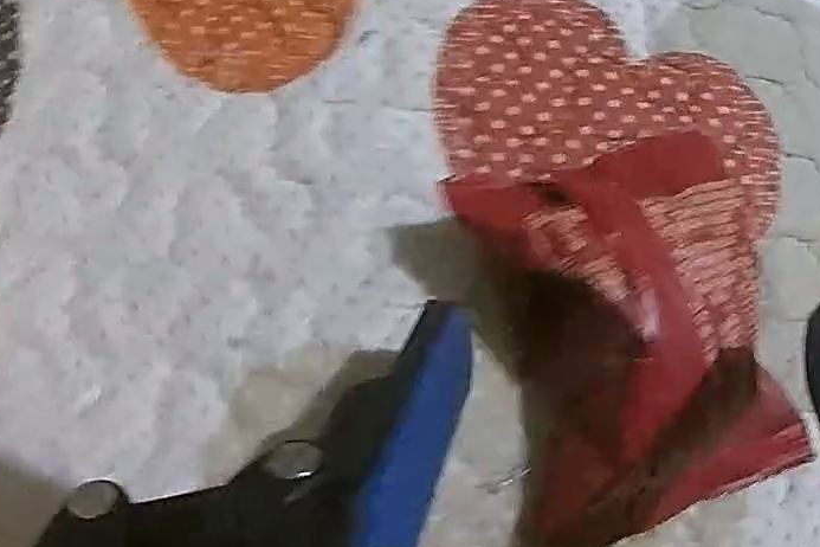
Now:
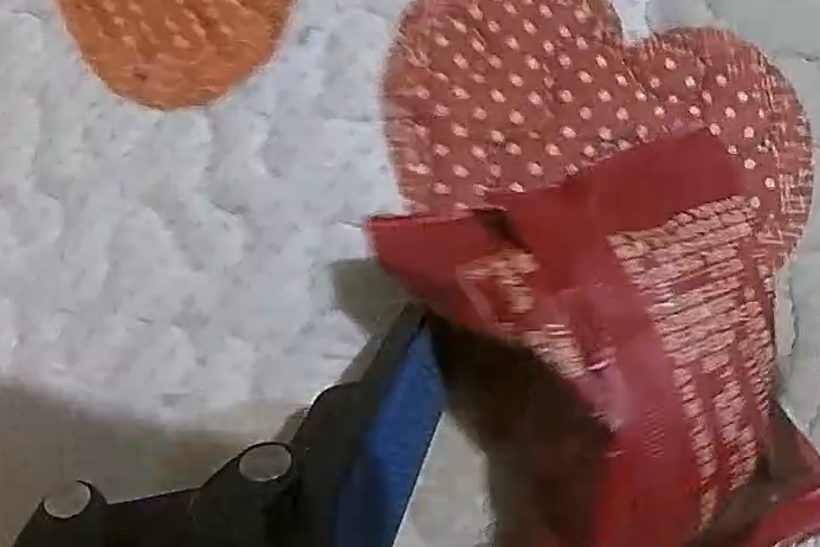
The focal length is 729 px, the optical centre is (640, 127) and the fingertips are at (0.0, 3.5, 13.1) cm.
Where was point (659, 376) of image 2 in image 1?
[677, 306]
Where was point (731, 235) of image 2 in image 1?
[727, 205]
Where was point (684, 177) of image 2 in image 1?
[684, 165]
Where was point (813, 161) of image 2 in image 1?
[780, 164]
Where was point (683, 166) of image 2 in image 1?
[682, 158]
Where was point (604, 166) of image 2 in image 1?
[615, 156]
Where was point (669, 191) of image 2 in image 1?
[676, 172]
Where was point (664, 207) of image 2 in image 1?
[677, 181]
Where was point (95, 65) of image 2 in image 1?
[164, 49]
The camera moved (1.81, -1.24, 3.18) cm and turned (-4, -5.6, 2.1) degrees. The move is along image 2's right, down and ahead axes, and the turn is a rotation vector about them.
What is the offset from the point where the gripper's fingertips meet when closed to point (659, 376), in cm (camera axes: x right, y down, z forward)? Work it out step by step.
Same point in image 1: (677, 306)
Lens distortion: small
With the camera's turn undone = (677, 306) rotated by (4, 5.6, -2.1) degrees = (754, 252)
Disparity in y = 252 - 376 = -124 px
Pixels from centre = 252 - 127 = 125 px
Depth = (focal length * move down - pixels from centre * move ahead) / disparity = (729 * (-1.24) - 125 * 3.18) / (-124) = (-903.96 - 397.5) / (-124) = -1301.46 / (-124) = 10.5 cm
Right of the camera = (x - centre x) * depth / focal length = (659 - 640) * 10.5 / 729 = 0.3 cm
Down from the camera = (y - centre y) * depth / focal length = (376 - 127) * 10.5 / 729 = 3.6 cm
From the fingertips = (right, down, depth) - fingertips = (0.3, 3.6, 10.5) - (0.0, 3.5, 13.1) = (0.3, 0.1, -2.6) cm
Between the fingers? maybe
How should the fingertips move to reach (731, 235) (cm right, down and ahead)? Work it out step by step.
Same point in image 1: (727, 205)
Lens distortion: small
With the camera's turn undone = (727, 205) rotated by (4, 5.6, -2.1) degrees = (802, 150)
Disparity in y = 150 - 235 = -85 px
Pixels from centre = 150 - 127 = 23 px
Depth = (focal length * move down - pixels from centre * move ahead) / disparity = (729 * (-1.24) - 23 * 3.18) / (-85) = (-903.96 - 73.14) / (-85) = -977.1 / (-85) = 11.5 cm
Right of the camera = (x - centre x) * depth / focal length = (731 - 640) * 11.5 / 729 = 1.4 cm
Down from the camera = (y - centre y) * depth / focal length = (235 - 127) * 11.5 / 729 = 1.7 cm
From the fingertips = (right, down, depth) - fingertips = (1.4, 1.7, 11.5) - (0.0, 3.5, 13.1) = (1.4, -1.8, -1.6) cm
Between the fingers? no
